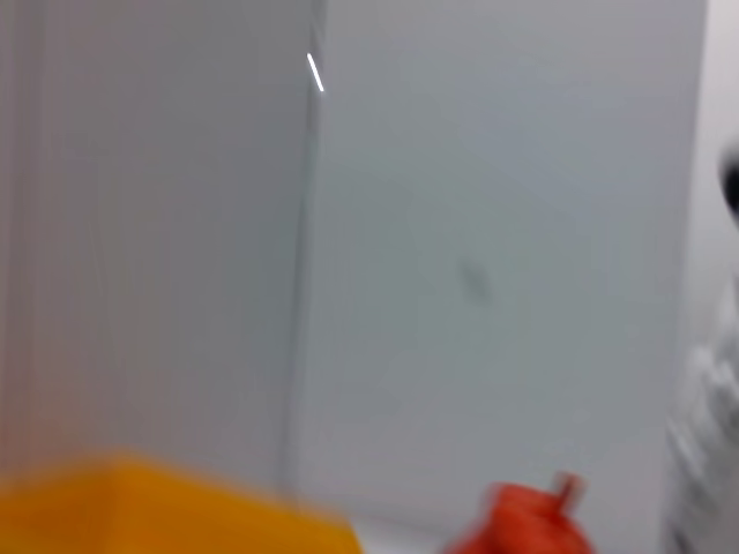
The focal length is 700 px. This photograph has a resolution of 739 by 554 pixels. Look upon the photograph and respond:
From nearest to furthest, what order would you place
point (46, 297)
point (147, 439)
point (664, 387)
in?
point (46, 297)
point (147, 439)
point (664, 387)

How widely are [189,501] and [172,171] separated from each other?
0.256m

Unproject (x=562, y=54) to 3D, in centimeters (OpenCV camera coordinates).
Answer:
(19.4, -21.8, 68.3)

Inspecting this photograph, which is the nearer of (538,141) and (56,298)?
(56,298)

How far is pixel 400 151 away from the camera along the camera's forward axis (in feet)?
2.413

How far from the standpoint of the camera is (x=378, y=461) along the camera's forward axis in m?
0.764

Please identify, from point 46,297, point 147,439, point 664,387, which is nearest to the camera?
point 46,297

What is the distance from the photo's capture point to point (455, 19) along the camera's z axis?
27.95 inches

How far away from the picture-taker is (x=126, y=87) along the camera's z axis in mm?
500

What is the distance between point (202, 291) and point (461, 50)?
13.88 inches

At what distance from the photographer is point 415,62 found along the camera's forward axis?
0.724 metres

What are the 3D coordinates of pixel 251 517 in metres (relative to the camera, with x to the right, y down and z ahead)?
(-0.067, 0.145, 0.431)

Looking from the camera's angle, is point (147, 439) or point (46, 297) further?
point (147, 439)

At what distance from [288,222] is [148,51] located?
27.0 centimetres

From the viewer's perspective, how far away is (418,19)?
28.35 inches

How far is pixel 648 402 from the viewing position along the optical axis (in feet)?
2.244

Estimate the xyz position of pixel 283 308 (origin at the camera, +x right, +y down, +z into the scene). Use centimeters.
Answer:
(-8.5, 3.1, 76.8)

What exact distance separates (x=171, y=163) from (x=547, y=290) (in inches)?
14.92

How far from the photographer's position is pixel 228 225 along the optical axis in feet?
2.108

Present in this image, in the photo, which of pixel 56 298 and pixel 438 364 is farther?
pixel 438 364

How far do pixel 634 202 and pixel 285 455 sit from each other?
0.456m

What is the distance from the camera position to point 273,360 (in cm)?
75.6

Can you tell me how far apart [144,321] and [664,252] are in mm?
473
